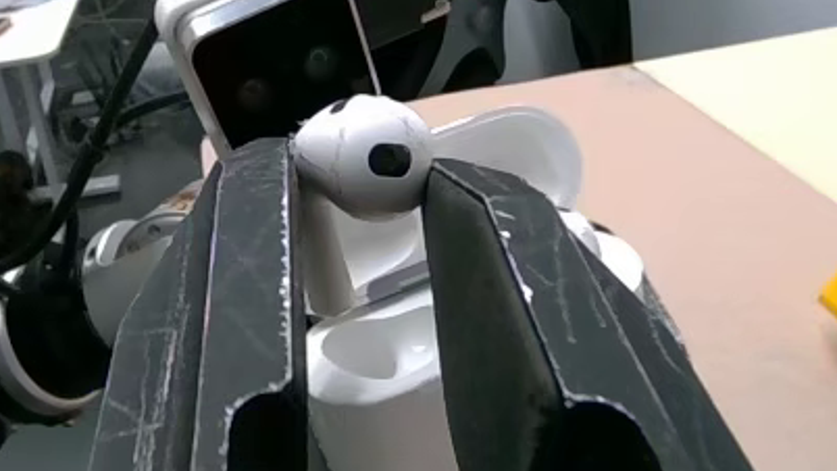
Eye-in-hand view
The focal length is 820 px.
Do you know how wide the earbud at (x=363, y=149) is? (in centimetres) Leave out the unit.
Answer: 1.6
